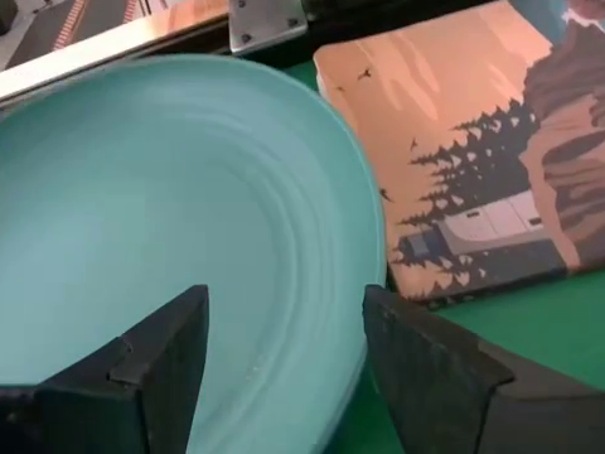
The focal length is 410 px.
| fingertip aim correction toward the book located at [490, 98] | Right by 9.8 centimetres, up by 4.9 centimetres |
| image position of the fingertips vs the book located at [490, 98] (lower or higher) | Lower |
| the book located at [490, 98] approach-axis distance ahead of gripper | 9.4 centimetres |
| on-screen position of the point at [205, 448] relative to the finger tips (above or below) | Below |
